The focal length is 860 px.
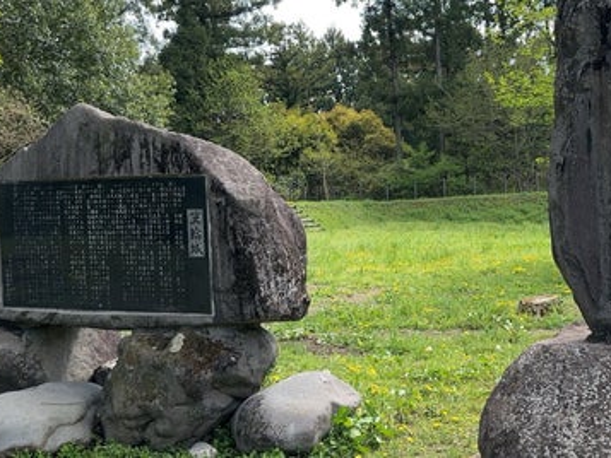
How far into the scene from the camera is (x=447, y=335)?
1007 centimetres

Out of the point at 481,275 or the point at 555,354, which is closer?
the point at 555,354

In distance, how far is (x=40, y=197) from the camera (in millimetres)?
6954

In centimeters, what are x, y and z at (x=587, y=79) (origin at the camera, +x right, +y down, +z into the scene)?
(154, -82, 456)

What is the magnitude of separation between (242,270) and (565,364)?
2501 millimetres

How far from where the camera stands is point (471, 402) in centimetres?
693

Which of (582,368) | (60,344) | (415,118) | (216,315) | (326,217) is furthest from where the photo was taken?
(415,118)

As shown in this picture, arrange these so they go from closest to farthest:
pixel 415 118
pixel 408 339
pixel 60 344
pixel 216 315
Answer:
pixel 216 315 < pixel 60 344 < pixel 408 339 < pixel 415 118

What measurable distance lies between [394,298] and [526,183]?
31.2 m

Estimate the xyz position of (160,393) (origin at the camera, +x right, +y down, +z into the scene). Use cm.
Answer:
(-100, 115, 614)

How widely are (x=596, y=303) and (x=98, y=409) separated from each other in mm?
3798

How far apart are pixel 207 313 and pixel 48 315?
5.00 feet

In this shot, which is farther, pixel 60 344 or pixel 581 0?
pixel 60 344

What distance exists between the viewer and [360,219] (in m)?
34.6

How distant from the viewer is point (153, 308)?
6.46m

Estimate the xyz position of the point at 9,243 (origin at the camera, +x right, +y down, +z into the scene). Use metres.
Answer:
(-2.33, 0.12, 7.13)

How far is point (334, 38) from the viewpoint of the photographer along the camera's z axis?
51.0m

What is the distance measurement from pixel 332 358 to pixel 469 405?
2523 mm

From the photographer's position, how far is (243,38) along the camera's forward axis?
40408mm

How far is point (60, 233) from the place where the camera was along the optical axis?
689 centimetres

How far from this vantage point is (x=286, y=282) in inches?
241

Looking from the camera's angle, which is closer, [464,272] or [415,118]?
[464,272]

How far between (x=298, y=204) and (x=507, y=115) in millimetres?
10629
